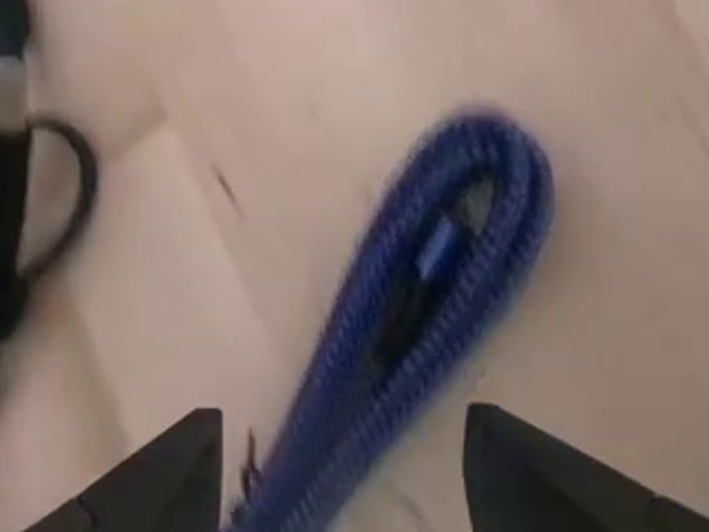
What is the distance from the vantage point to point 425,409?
0.135 meters

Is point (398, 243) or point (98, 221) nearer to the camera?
point (398, 243)

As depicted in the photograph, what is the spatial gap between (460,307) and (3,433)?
116mm

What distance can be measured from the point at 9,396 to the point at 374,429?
0.093 m

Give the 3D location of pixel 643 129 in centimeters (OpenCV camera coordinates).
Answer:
(4.8, -2.3, 12.7)

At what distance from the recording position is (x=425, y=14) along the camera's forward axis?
0.450ft

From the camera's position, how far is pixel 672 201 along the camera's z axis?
0.411 feet

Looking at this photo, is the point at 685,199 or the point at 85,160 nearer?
the point at 685,199

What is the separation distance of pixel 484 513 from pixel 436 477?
0.127ft

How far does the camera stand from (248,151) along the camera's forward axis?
0.482 ft

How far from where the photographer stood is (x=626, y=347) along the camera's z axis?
12.7cm

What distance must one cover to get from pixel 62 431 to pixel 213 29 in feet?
0.316

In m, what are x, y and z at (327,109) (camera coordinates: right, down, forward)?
(-0.006, -0.030, 0.142)

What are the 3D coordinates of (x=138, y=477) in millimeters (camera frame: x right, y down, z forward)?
(-24, 23, 75)

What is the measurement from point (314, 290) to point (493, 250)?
0.124 ft

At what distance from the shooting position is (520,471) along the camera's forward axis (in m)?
0.087

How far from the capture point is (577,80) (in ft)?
0.426

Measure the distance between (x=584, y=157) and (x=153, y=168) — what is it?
0.086 metres

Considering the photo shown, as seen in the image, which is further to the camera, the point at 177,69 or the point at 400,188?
the point at 177,69

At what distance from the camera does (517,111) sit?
5.21 inches

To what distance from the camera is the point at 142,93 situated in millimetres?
154
